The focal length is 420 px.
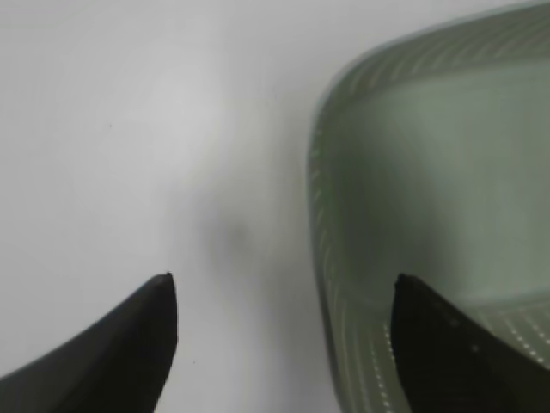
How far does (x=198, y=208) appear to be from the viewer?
0.711 ft

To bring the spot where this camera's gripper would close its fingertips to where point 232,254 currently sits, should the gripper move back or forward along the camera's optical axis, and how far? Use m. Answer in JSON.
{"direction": "forward", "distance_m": 0.101}

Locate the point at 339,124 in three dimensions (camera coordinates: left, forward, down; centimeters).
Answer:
(-3.3, 21.4, -3.5)

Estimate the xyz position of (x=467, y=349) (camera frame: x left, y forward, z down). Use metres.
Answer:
(-0.036, 0.080, 0.030)

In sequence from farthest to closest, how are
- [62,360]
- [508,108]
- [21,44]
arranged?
[508,108], [21,44], [62,360]

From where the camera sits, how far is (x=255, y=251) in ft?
0.729

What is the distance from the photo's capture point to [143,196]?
0.701 feet

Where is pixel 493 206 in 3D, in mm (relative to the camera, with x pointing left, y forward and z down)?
(-116, 226, 8)

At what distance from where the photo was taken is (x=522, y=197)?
0.227 meters

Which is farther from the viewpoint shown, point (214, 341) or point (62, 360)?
point (214, 341)

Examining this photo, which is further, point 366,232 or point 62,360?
point 366,232

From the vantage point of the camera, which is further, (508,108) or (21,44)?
(508,108)

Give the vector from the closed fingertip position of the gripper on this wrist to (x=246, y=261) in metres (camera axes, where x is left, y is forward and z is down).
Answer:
(0.017, 0.102, 0.004)

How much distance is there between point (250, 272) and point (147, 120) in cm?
9.4

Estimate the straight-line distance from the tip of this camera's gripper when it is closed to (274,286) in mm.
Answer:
107

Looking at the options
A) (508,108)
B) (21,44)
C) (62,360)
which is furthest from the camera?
(508,108)

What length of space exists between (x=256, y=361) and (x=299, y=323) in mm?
32

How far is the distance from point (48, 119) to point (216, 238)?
0.325 feet

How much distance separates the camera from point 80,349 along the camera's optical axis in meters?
0.080

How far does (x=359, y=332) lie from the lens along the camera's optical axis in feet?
0.762

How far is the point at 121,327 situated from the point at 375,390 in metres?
0.181

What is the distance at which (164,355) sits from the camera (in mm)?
109

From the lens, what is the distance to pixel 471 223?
227mm

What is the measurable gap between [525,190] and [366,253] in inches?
3.55

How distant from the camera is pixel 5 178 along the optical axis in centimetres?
20.7

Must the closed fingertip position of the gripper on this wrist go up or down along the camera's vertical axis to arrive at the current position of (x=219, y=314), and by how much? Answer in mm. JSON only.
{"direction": "down", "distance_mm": 33}
